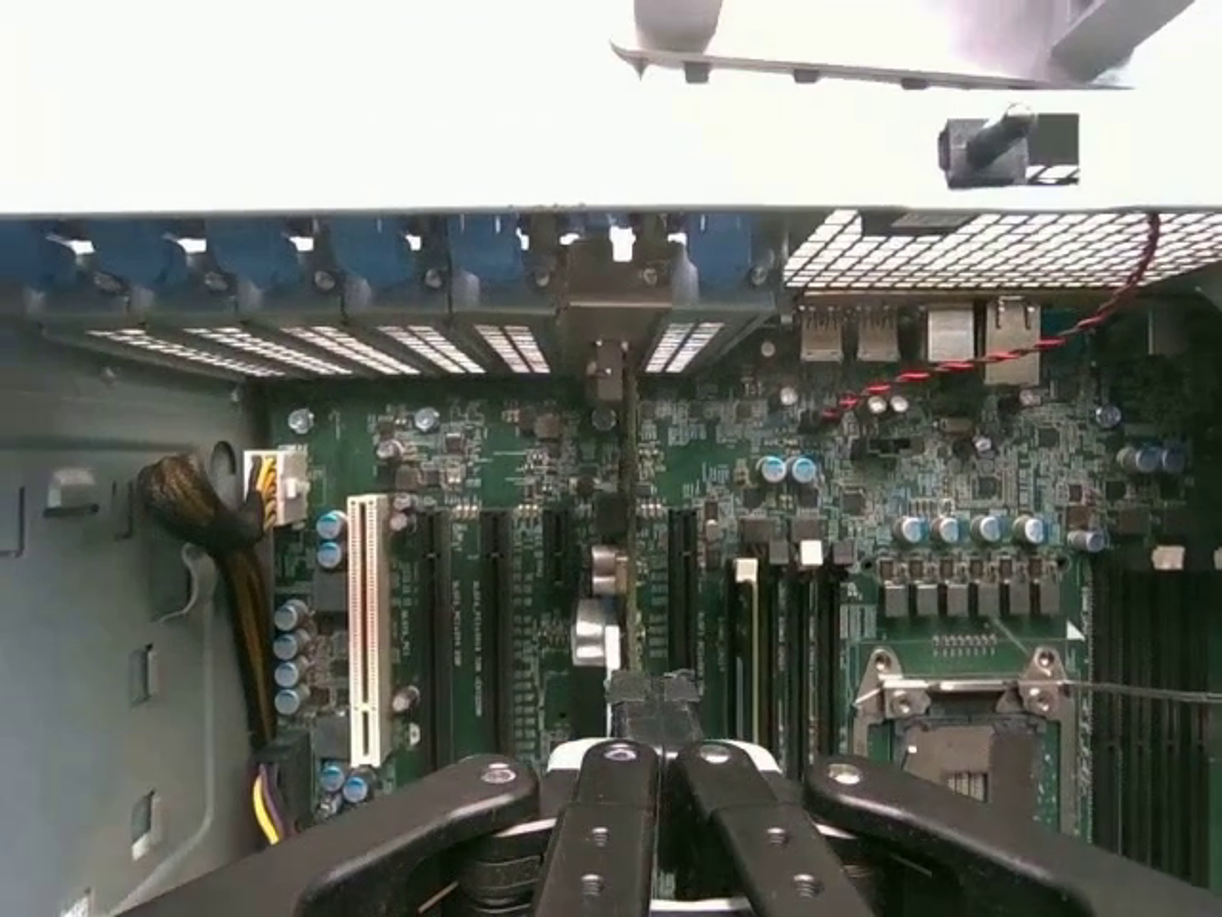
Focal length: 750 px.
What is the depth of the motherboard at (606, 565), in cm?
25.2
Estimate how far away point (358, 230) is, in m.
0.126
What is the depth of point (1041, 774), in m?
0.251
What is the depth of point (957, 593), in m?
0.244
